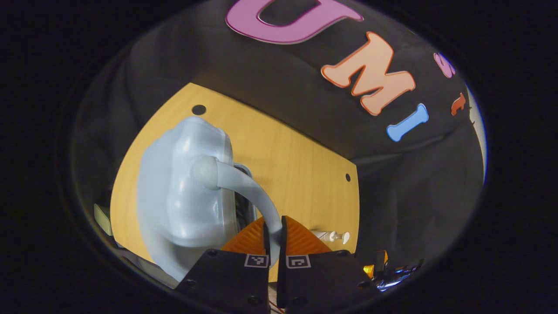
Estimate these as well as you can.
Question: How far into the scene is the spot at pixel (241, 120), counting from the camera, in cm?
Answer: 38.2 centimetres

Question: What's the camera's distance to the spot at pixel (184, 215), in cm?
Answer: 8.9 centimetres

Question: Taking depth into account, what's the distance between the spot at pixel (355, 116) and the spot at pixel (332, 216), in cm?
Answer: 38.5 centimetres

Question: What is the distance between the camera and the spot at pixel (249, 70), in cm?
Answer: 26.8 centimetres

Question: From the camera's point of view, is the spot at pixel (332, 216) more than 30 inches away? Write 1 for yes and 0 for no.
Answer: 0

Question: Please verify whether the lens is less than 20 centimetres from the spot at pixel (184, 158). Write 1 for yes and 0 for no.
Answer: 1

